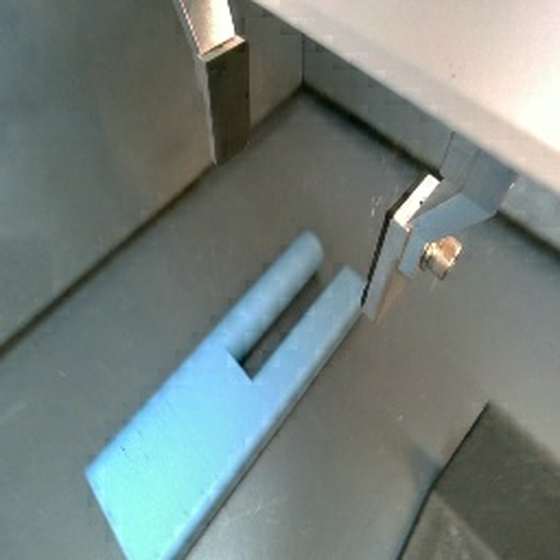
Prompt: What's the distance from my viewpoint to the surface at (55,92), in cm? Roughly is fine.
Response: Somewhere near 20 cm.

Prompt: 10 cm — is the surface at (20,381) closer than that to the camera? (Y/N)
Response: N

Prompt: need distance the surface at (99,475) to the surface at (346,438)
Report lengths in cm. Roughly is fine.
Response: ~12 cm

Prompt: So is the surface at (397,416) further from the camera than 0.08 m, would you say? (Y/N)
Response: Y

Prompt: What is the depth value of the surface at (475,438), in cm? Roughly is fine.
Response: Its depth is about 15 cm.

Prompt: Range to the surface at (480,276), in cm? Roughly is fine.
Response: About 22 cm from the camera.

